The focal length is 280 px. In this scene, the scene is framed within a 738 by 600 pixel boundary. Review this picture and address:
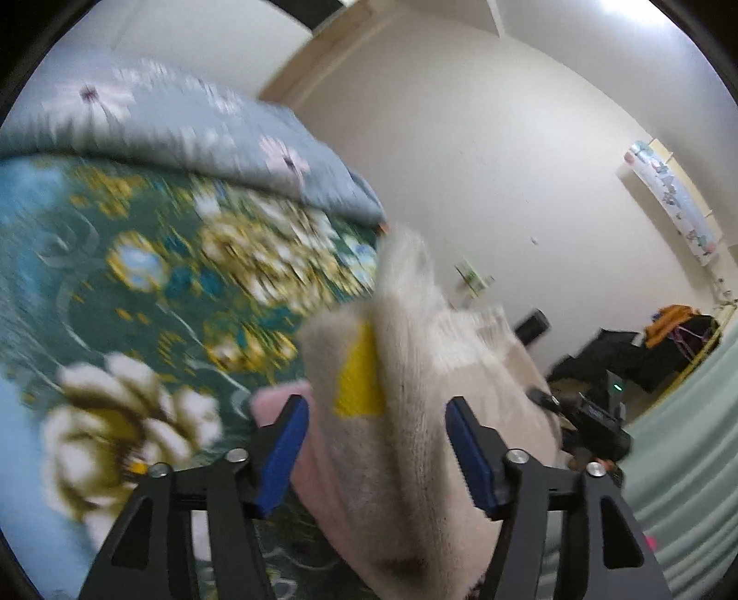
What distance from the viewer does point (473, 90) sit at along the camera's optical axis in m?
1.516

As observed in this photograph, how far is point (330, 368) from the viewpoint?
13.6 centimetres

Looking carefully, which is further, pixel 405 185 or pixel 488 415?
pixel 405 185

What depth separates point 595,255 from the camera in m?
1.346

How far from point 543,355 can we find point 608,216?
40.18 inches

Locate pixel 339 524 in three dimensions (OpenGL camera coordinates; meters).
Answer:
(-0.026, -0.151, -0.180)

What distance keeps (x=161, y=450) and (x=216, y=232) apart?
0.288 metres

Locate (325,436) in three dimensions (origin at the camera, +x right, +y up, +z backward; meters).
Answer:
(-0.023, -0.054, -0.132)

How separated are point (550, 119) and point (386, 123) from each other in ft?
4.167

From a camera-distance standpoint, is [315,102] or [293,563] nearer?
[293,563]

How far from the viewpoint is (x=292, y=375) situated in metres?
0.289

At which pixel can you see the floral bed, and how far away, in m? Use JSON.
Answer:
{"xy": [139, 277], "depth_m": 0.209}

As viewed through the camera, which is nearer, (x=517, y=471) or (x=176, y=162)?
(x=517, y=471)

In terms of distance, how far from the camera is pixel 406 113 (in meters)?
1.787

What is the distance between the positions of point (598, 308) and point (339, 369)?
74.28 inches

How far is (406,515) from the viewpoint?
0.111 metres

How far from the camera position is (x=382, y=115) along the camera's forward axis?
1876 mm

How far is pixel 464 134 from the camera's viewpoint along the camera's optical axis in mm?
1616
